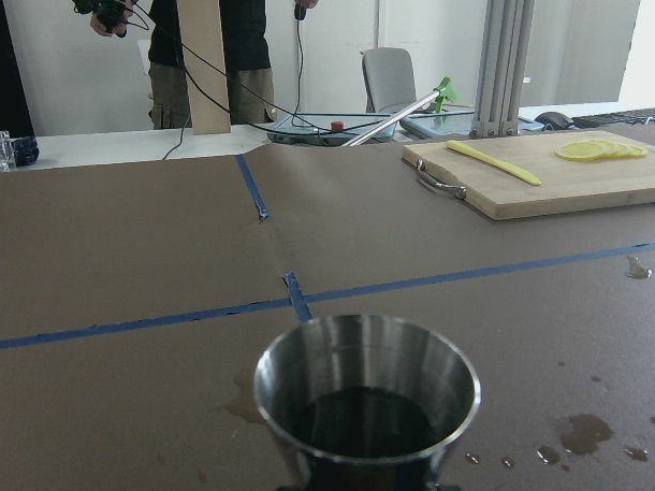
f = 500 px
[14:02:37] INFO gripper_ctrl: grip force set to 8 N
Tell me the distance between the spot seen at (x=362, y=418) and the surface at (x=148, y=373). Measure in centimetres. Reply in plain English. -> The surface at (x=148, y=373) lies at a distance from the spot seen at (x=362, y=418) of about 17.9 centimetres.
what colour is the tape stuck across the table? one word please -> blue
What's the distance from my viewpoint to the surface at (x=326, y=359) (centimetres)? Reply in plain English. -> The estimated depth of the surface at (x=326, y=359) from the camera is 14.9 centimetres.
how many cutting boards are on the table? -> there's one cutting board on the table.
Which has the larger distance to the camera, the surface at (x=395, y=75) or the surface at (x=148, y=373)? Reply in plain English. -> Between the surface at (x=148, y=373) and the surface at (x=395, y=75), the one that lies farther from the camera is the surface at (x=395, y=75).
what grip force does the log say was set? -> the log says the grip force was set to 8 N.
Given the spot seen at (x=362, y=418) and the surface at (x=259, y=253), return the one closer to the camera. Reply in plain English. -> Looking at the spot seen at (x=362, y=418) and the surface at (x=259, y=253), the camera sits closer to the spot seen at (x=362, y=418).
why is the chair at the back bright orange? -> the chair at the back isn't orange, it's grey.
